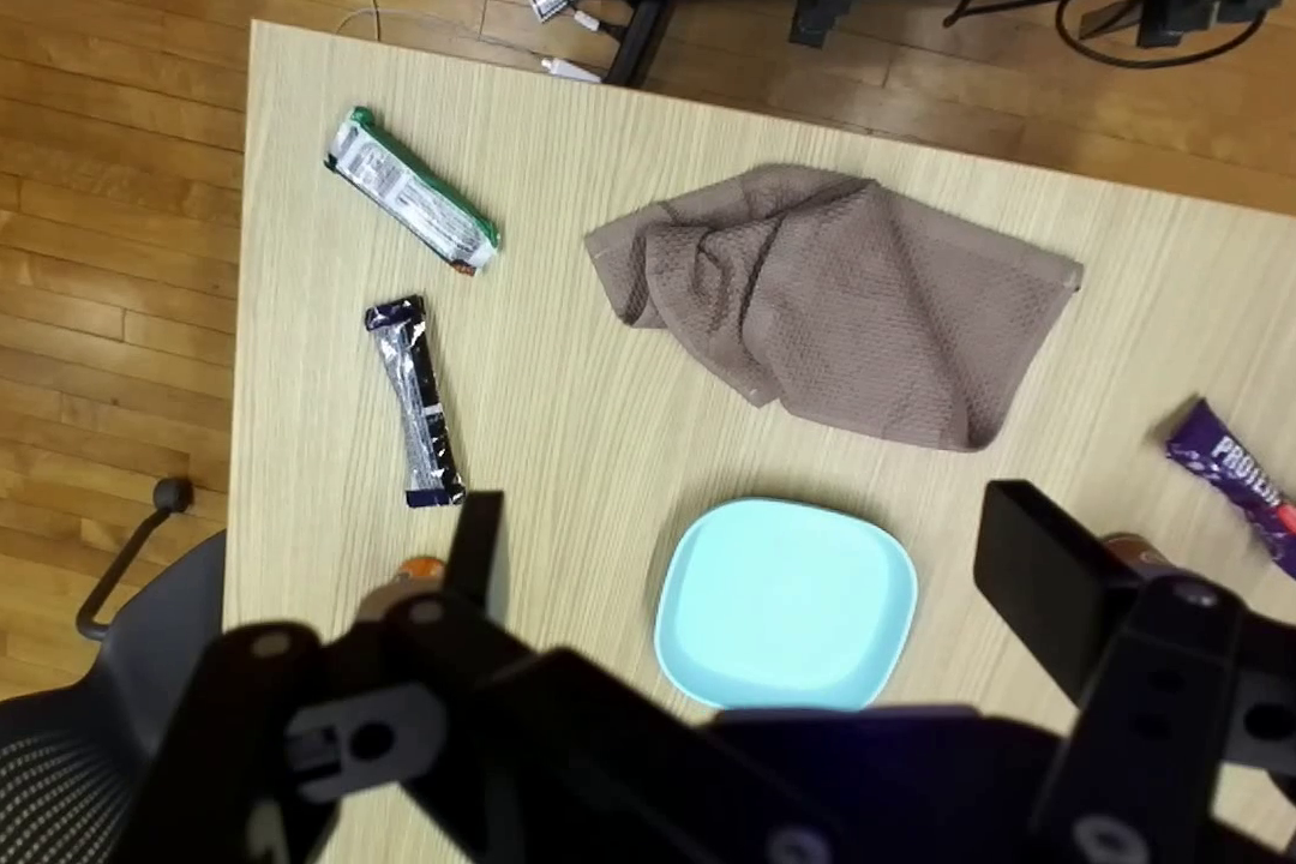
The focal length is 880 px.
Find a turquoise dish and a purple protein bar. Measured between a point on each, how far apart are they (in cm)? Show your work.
Turquoise dish: pixel (787, 604), depth ≈ 69.5 cm
Purple protein bar: pixel (1203, 445), depth ≈ 60.1 cm
Difference in the image plane ≈ 29.2 cm
Depth difference = 69.5 - 60.1 = 9.4 cm
Distance = sqrt(difference in the image plane^2 + depth difference^2) = sqrt(29.2^2 + 9.4^2) = 30.7 cm
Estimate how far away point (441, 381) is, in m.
0.664
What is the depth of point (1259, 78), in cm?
119.8
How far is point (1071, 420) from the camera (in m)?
0.627
